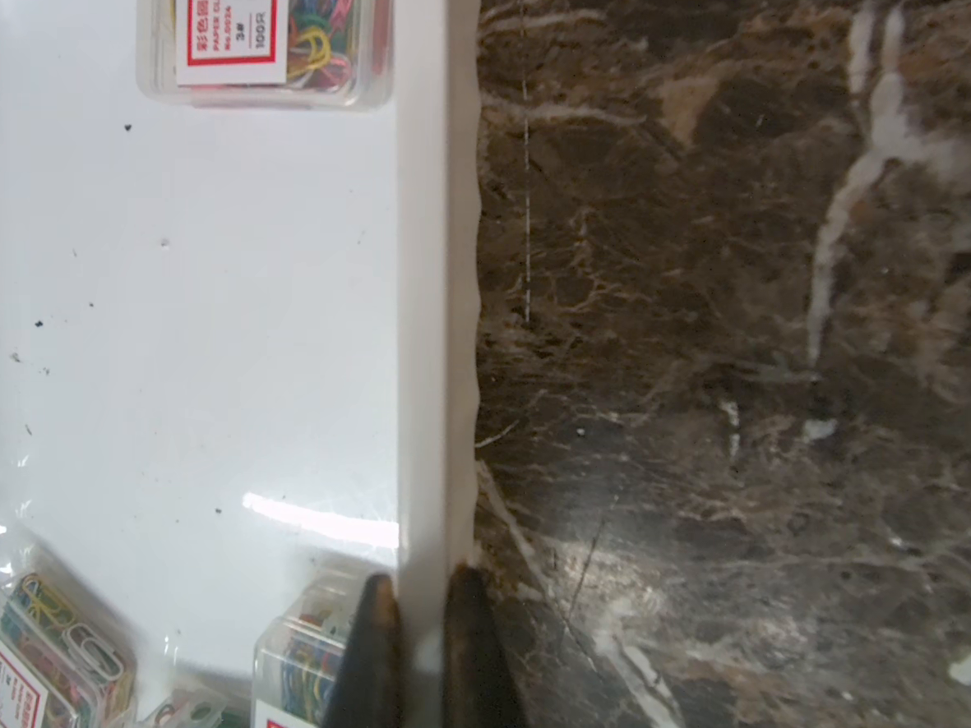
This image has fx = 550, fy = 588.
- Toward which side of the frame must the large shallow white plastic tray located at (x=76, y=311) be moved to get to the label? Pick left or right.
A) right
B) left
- A)
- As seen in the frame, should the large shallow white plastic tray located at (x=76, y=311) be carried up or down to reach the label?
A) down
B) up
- B)
